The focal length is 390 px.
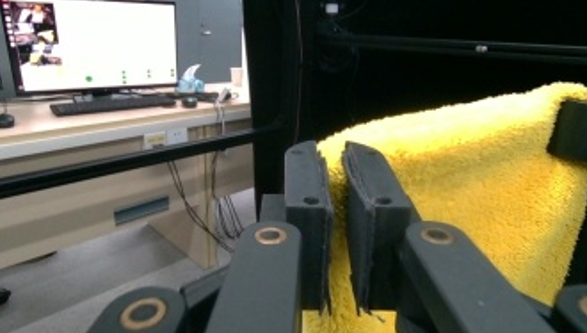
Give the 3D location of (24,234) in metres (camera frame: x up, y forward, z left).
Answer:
(-0.215, 1.226, 0.859)

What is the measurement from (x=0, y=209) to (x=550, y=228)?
4.623 ft

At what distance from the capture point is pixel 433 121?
0.430ft

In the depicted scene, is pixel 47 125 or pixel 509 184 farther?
pixel 47 125

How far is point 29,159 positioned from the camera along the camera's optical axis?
114.0cm

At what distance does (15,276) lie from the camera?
1.670m

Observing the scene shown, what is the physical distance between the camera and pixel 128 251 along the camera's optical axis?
1.886m

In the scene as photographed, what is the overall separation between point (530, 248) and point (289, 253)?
14.7 cm

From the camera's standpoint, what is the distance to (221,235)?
1805 millimetres

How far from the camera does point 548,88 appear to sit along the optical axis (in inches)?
6.53

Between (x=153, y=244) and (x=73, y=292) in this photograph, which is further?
(x=153, y=244)

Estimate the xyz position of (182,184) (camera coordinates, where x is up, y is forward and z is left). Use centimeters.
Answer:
(-7.1, 155.2, 44.6)

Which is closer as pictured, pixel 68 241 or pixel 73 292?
pixel 68 241

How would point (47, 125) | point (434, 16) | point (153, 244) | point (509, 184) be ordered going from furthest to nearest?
point (153, 244)
point (47, 125)
point (434, 16)
point (509, 184)

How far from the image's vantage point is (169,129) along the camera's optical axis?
56.59 inches

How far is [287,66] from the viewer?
135.2cm

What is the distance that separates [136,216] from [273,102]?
679 millimetres

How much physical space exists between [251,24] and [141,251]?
1251mm

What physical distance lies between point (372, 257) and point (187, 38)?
5383 mm

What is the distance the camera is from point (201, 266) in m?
1.784

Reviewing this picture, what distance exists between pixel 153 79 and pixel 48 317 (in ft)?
3.346

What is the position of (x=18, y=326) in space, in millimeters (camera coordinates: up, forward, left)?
(-581, 1406, 997)

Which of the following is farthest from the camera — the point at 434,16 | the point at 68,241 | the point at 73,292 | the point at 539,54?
the point at 73,292
